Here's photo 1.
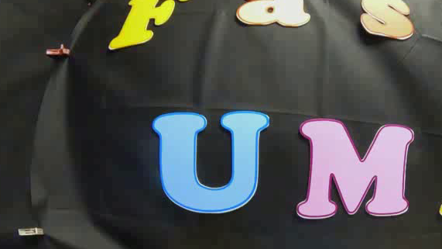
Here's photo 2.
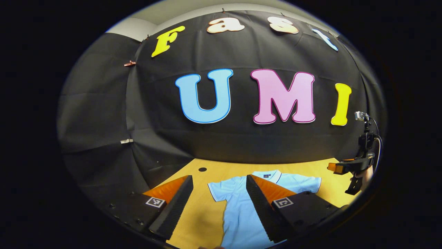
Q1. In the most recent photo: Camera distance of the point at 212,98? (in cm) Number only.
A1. 54.9

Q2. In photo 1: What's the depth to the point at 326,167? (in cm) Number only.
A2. 61.5

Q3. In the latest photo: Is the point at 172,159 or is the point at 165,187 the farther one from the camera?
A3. point at 172,159

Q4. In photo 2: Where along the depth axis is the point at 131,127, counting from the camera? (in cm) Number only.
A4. 60.8

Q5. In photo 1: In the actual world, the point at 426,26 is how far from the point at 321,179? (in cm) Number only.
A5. 80.3

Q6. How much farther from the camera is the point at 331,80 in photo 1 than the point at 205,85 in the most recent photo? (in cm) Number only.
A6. 12.8

